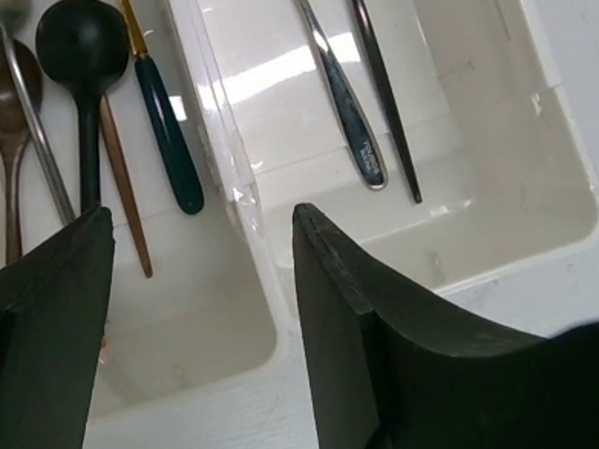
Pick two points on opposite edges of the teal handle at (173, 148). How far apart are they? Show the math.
Physical span: about 8.6 cm
Endpoints: (142, 55), (195, 214)
Span in the image = sqrt((195 - 142)^2 + (214 - 55)^2) = 168 px
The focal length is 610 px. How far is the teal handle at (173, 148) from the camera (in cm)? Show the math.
Depth = focal length * physical span / span in the image = 610 * 8.6 / 168 = 31.2 cm
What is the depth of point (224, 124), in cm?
23.6
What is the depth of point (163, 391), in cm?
23.5
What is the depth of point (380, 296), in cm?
8.7
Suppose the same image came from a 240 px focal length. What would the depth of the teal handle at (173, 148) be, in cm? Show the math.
Depth = focal length * physical span / span in the image = 240 * 8.6 / 168 = 12.3 cm
